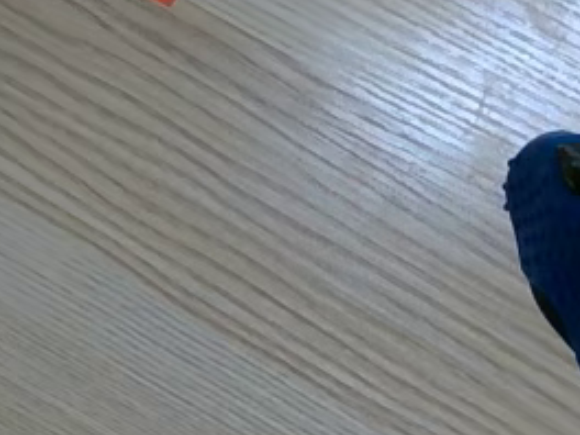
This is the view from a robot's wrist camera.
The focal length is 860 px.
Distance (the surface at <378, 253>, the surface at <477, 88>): 6.2 centimeters
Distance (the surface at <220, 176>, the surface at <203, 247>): 2.2 centimeters
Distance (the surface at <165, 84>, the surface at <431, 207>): 8.9 centimeters
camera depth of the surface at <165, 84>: 26.1 centimeters
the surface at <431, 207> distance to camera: 26.3 centimeters
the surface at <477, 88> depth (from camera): 27.1 centimeters
